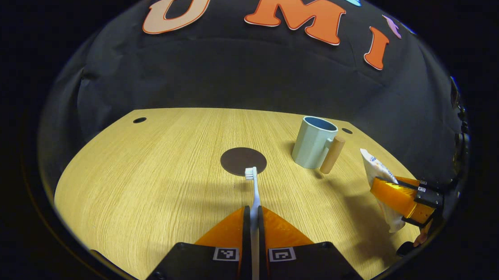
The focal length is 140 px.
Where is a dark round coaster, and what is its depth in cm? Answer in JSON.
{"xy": [240, 158], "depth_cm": 28.1}
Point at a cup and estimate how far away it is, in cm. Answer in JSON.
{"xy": [319, 145], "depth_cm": 24.1}
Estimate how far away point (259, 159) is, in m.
0.284
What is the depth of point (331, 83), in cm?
48.4
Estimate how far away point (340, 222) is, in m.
0.160
